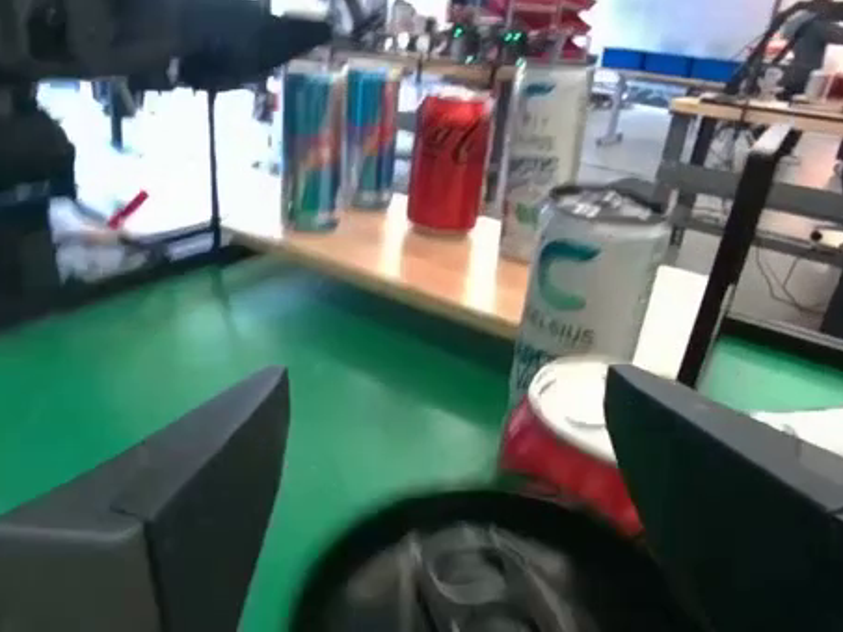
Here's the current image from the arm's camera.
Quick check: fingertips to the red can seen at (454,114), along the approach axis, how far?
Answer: roughly 0.432 metres
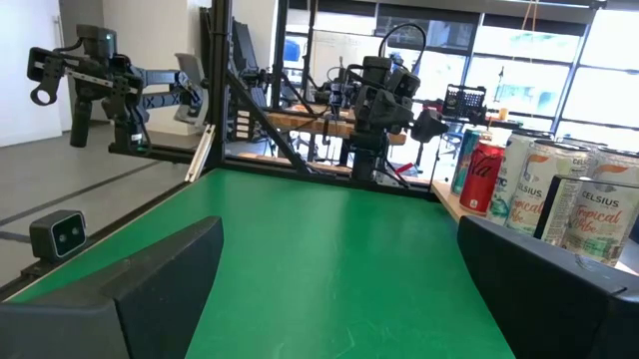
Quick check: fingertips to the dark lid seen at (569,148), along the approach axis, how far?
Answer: roughly 0.311 metres
